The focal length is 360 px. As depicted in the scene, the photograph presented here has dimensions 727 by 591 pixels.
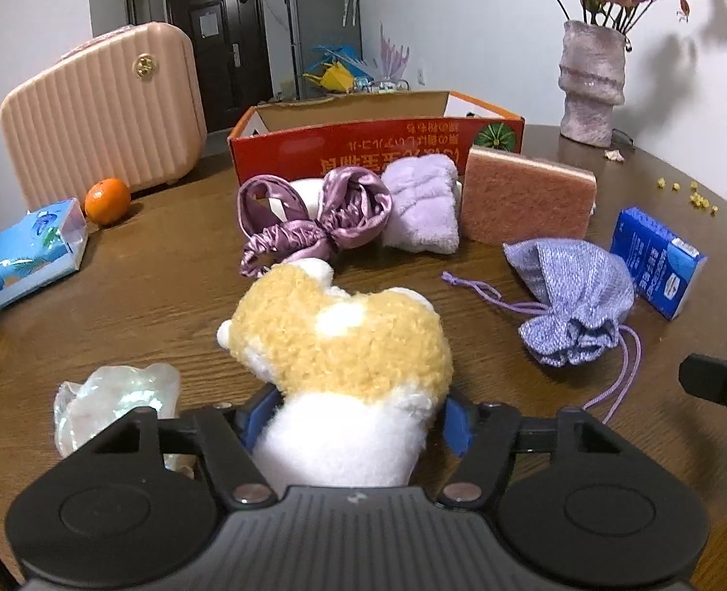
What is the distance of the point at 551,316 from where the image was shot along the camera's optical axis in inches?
6.57

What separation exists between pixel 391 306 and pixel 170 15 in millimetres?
5072

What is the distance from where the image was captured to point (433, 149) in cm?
36.9

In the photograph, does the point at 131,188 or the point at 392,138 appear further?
the point at 131,188

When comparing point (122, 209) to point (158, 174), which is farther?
point (158, 174)

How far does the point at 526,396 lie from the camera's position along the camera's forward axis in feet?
0.551

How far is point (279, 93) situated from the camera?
13.282 feet

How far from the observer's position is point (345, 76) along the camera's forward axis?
2233 mm

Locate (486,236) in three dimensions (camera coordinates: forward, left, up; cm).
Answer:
(27.4, -9.8, 4.7)

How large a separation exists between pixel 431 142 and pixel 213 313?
28.2 cm

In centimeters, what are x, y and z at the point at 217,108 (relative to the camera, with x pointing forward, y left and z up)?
(396.2, 188.5, 242.8)

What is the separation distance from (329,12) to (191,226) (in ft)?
9.598

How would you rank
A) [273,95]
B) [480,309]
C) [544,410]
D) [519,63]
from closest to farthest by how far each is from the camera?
1. [544,410]
2. [480,309]
3. [519,63]
4. [273,95]

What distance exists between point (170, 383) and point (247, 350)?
0.119 ft

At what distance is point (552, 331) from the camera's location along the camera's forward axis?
6.32 inches

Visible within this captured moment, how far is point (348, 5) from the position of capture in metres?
2.242

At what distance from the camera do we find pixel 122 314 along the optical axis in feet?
0.773
